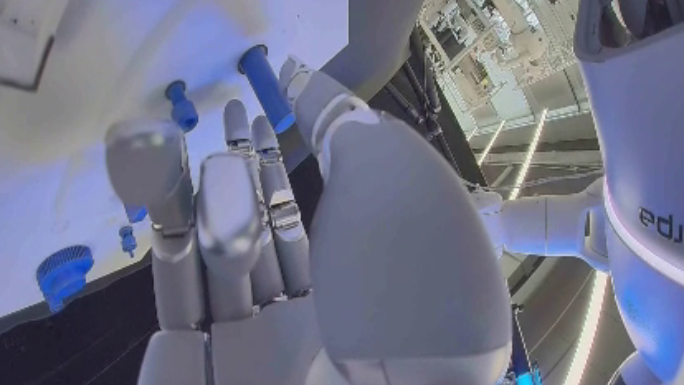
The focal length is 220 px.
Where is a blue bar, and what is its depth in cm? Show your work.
Pixel: (255, 63)
Endpoints: (248, 50), (286, 127)
Size in pixels = √((286 - 248)² + (127 - 50)²) = 86 px
Real size ≈ 4.7 cm
Depth = focal length × real size / size in pixels = 220 × 4.7 / 86 = 12.0 cm
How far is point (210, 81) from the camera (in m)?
0.12
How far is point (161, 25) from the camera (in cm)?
7.3
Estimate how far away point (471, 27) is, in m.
2.74
